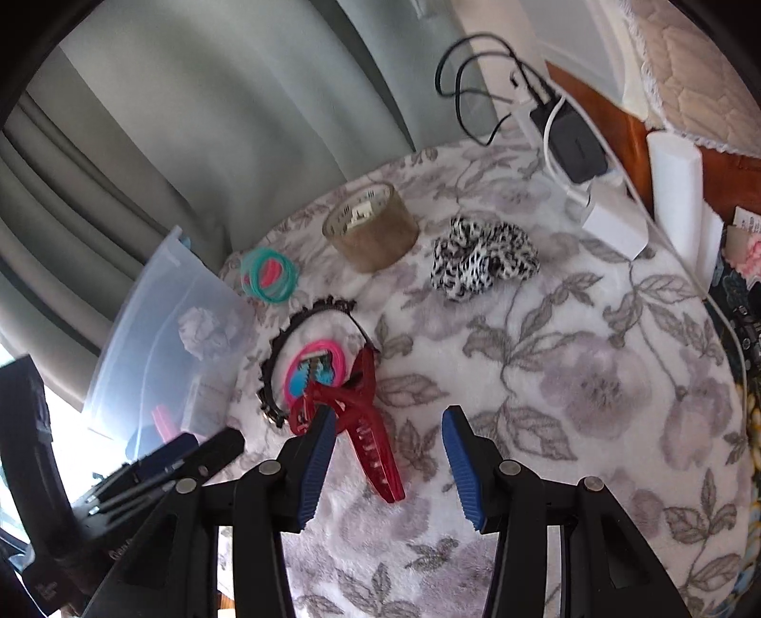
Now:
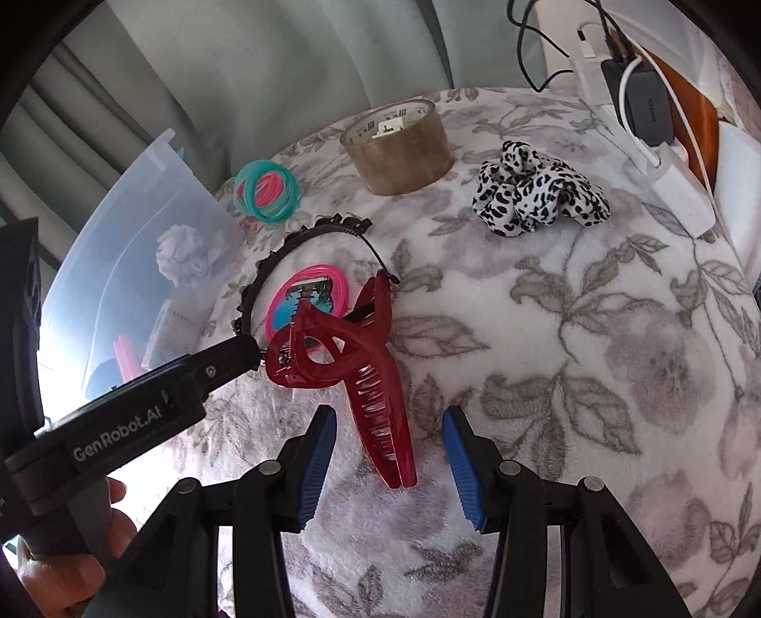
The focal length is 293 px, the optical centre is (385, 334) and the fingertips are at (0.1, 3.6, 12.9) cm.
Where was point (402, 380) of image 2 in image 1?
[387, 425]
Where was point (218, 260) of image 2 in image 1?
[235, 336]
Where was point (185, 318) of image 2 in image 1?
[214, 389]
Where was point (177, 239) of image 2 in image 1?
[197, 322]
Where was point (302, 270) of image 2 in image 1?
[307, 345]
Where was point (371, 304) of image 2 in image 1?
[361, 372]
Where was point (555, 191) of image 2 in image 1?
[484, 266]
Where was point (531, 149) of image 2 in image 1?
[472, 221]
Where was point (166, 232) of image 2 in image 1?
[185, 315]
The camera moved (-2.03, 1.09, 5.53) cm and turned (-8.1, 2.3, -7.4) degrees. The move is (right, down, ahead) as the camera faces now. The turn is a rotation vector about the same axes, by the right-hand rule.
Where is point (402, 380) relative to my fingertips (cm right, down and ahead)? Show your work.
Match in image 1: (387, 425)
Lens distortion: small
With the camera's turn undone = (387, 425) rotated by (8.1, -2.3, 7.4) degrees = (367, 380)
Parallax in x = 367 − 402 = -35 px
Pixels from centre = 367 − 385 = -18 px
Depth = (focal length × move right − pixels from centre × move ahead) / parallax = (293 × (-2.03) − (-18) × 5.53) / (-35) = (-594.79 − (-99.54)) / (-35) = -495.25 / (-35) = 14.2 cm
Right of the camera = (x − centre x) × depth / focal length = (402 − 385) × 14.2 / 293 = 0.8 cm
Down from the camera = (y − centre y) × depth / focal length = (380 − 334) × 14.2 / 293 = 2.2 cm
Offset = (right, down, depth) − fingertips = (0.8, 2.2, 14.2) − (0.1, 3.6, 12.9) = (0.7, -1.4, 1.3) cm
If I closed now, would that point be between the fingertips? no
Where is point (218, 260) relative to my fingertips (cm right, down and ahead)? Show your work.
Match in image 1: (235, 336)
Lens distortion: too large to triangulate
Estimated depth ≈ 27.3 cm
Right of the camera ≈ -18.1 cm
Down from the camera ≈ -8.0 cm
Offset = (right, down, depth) − fingertips = (-18.1, -8.0, 27.3) − (0.1, 3.6, 12.9) = (-18.2, -11.6, 14.4) cm
If I closed now, would that point be between the fingertips? no
